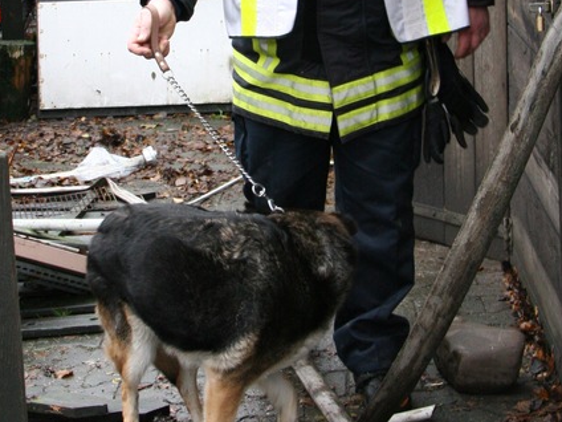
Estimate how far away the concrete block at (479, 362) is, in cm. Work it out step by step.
Opposite edges: (434, 358), (522, 358)
Real size ≈ 32.2 cm
Size in the image = 522 - 434 = 88 px
Focal length ≈ 1240 px
Distance from the camera = focal length · real size / size in the image = 1240 · 32.2 / 88 = 453.7 cm
